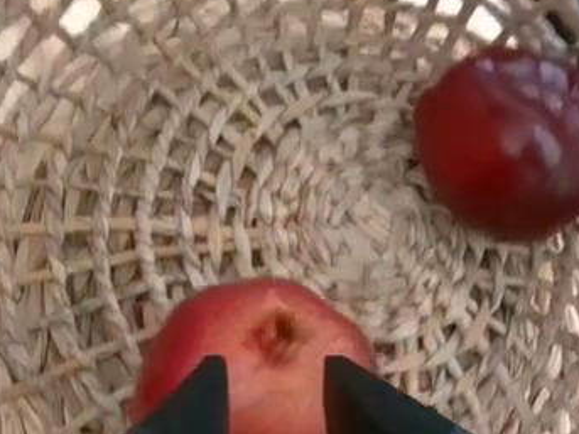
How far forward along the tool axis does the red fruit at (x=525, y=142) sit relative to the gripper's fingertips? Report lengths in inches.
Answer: 5.5 in in the pointing direction.
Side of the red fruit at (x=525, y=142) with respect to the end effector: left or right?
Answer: The red fruit at (x=525, y=142)? right.
